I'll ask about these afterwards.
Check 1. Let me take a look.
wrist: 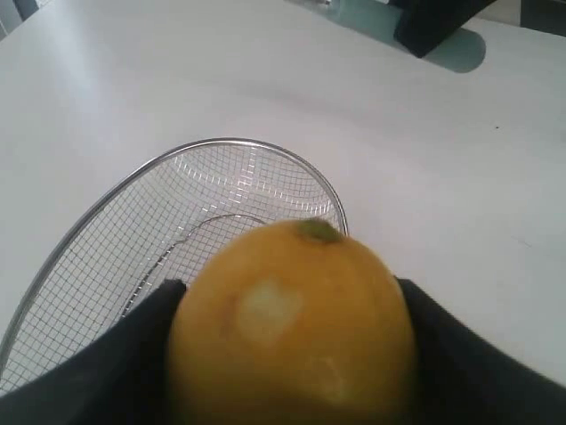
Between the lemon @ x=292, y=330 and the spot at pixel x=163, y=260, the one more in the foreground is the lemon @ x=292, y=330.
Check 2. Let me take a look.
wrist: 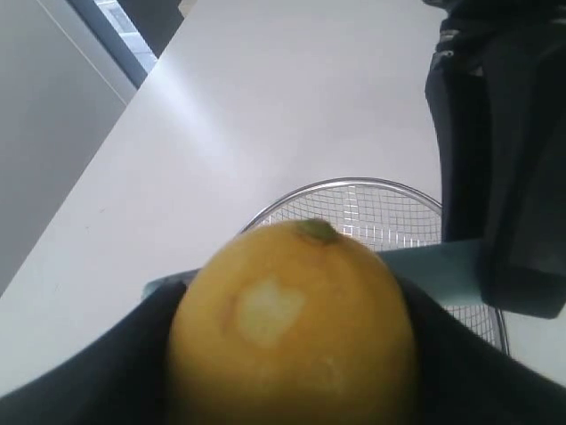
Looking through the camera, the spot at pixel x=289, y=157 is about 0.46 m away.
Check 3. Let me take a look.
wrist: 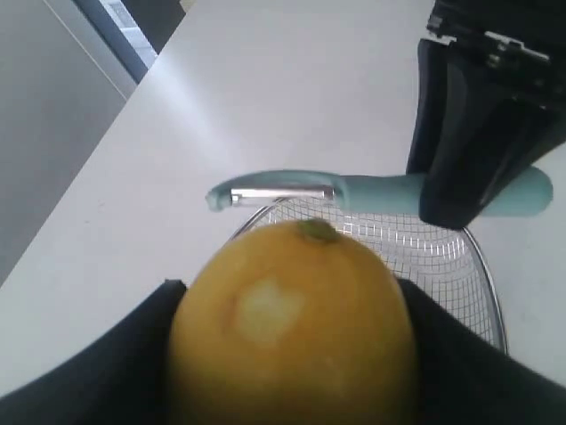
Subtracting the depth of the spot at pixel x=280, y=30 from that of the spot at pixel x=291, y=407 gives -0.51 m.
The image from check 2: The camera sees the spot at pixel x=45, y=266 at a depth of 0.50 m.
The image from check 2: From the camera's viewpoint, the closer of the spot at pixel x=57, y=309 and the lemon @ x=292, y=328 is the lemon @ x=292, y=328.
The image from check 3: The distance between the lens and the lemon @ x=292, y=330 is 0.08 m.
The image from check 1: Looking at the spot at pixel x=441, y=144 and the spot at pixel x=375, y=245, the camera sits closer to the spot at pixel x=375, y=245.
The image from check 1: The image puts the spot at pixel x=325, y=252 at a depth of 0.10 m.
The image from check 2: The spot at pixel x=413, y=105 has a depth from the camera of 0.44 m.
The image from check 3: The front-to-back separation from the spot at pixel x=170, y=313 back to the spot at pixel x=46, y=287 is 0.37 m.
